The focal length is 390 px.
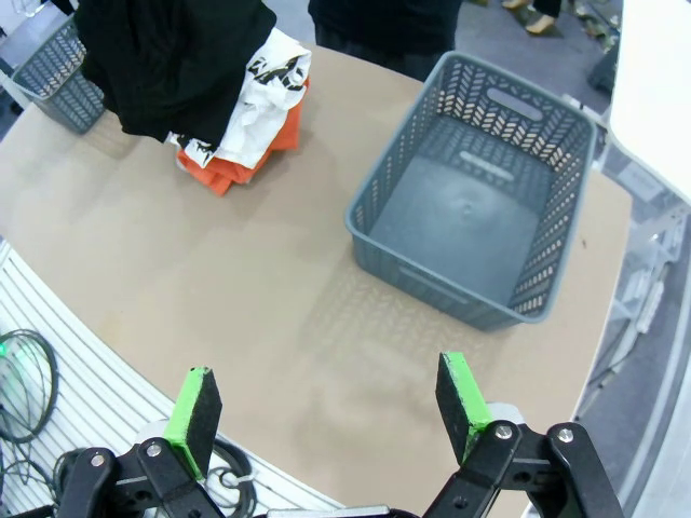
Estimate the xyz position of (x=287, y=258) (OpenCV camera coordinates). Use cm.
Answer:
(-7.5, -1.4, 50.0)

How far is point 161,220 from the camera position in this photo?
52.4 centimetres

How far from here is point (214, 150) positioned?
0.46 metres

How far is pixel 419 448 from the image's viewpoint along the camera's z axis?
16.71 inches

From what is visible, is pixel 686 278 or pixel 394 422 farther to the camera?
pixel 686 278

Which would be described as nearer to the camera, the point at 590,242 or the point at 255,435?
the point at 255,435

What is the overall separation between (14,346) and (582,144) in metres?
1.08

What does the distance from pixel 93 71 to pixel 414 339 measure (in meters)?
0.49

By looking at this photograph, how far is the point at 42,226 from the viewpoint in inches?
20.91

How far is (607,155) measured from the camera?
1.44m

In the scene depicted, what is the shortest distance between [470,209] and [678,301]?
1626mm

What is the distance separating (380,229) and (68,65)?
0.77 m

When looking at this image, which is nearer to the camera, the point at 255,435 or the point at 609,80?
the point at 255,435

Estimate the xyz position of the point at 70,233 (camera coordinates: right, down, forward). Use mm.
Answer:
(-444, -57, 524)

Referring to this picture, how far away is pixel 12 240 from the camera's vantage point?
0.53 m

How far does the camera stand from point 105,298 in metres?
0.49

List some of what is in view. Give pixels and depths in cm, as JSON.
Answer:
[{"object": "white printed T-shirt", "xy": [265, 85], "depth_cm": 41.8}]

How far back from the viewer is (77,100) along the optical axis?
0.53 m
